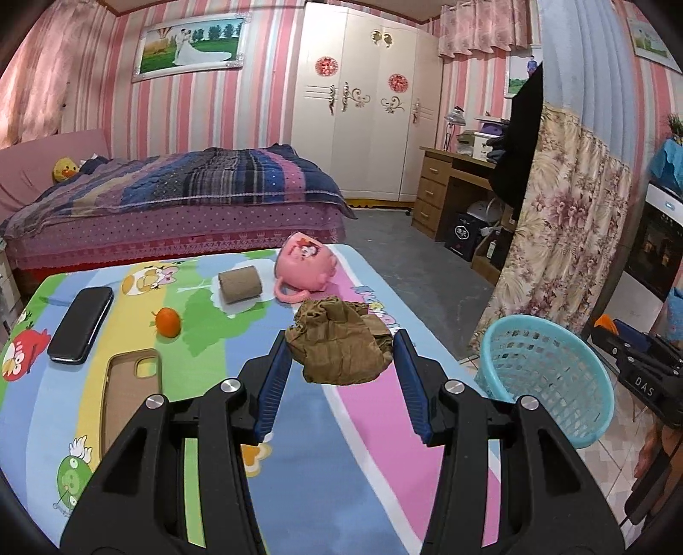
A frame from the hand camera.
(1) What's the depth of the floral curtain near (563, 239) in this frame, in centimetres? Format: JSON
Solution: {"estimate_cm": 64.3}
(2) What's the depth of the bed near (179, 201) in this frame, in centimetres? Format: JSON
Solution: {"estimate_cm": 90.2}
(3) What's the depth of the small orange fruit near (168, 322) in this frame, in centimetres? Format: JSON
Solution: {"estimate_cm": 27.0}
(4) What's the depth of the empty phone case near (132, 384) in this frame, in centimetres? Format: JSON
Solution: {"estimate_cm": 19.7}
(5) What's the depth of the cardboard roll near (240, 284) in this frame, in centimetres? Format: JSON
Solution: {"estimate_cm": 34.1}
(6) What's the depth of point (129, 357) in this frame, in centimetres? Format: JSON
Solution: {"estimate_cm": 22.3}
